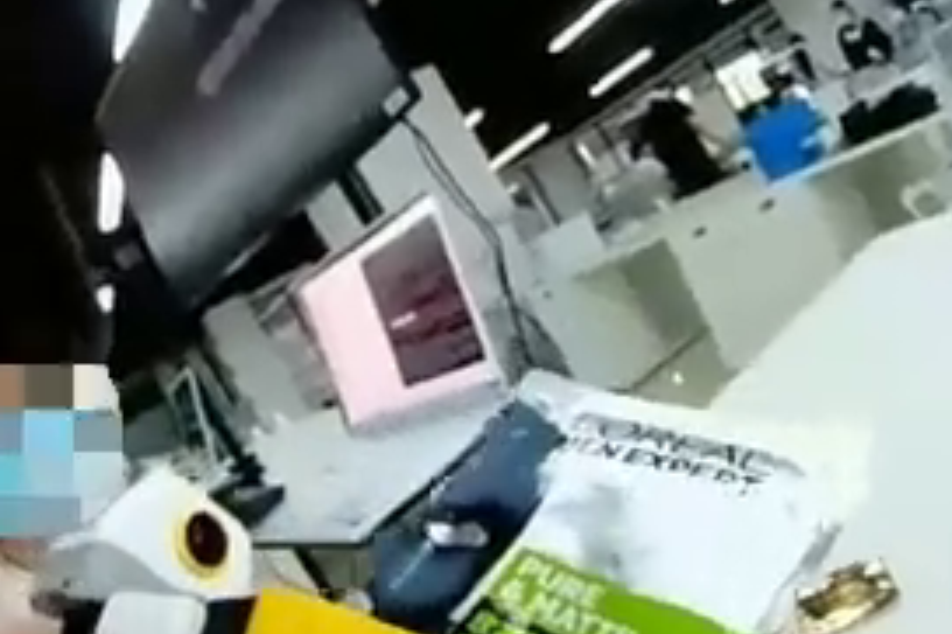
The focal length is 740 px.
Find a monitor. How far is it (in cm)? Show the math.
Position in the image: (397, 327)
Edges: (362, 241), (428, 407)
Apparent size = √((428 - 362)² + (407 - 241)²) = 179 px
Real size ≈ 22.0 cm
Distance from the camera = focal length · real size / apparent size = 740 · 22.0 / 179 = 90.9 cm
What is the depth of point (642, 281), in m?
3.896
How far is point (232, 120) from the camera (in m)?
0.813
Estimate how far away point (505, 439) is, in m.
0.220
